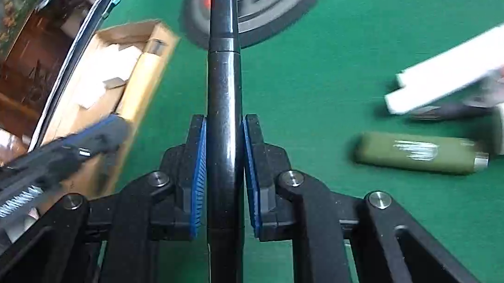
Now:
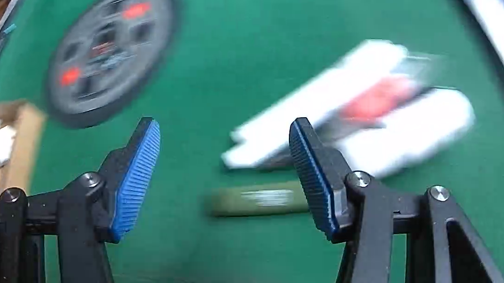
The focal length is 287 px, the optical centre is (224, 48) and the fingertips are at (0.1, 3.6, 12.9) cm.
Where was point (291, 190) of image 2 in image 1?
[445, 147]
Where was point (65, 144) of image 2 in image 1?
[199, 65]
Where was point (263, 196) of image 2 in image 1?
[417, 149]
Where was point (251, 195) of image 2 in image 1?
[405, 145]
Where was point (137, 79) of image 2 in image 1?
[289, 8]
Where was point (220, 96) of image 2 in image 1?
[376, 37]
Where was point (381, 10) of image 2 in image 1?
out of view
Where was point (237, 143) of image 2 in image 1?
[399, 88]
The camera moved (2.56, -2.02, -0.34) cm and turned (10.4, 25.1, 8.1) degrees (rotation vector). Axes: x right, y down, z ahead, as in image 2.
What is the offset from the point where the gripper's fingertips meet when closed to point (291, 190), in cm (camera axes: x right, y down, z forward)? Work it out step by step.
Match in image 1: (445, 147)
Lens distortion: too large to triangulate
Depth: about 16.3 cm
Right of the camera: about 4.3 cm
Down from the camera: about 9.1 cm
From the fingertips = (right, down, depth) - fingertips = (4.3, 9.1, 16.3) - (0.1, 3.6, 12.9) = (4.2, 5.5, 3.4) cm
Would closing now pinch that exact spot? no
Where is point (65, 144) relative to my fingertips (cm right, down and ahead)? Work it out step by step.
Match in image 1: (199, 65)
Lens distortion: too large to triangulate
Depth: about 26.9 cm
Right of the camera: about -17.6 cm
Down from the camera: about 10.6 cm
From the fingertips = (right, down, depth) - fingertips = (-17.6, 10.6, 26.9) - (0.1, 3.6, 12.9) = (-17.7, 7.0, 14.0) cm
Would closing now pinch that exact spot? no
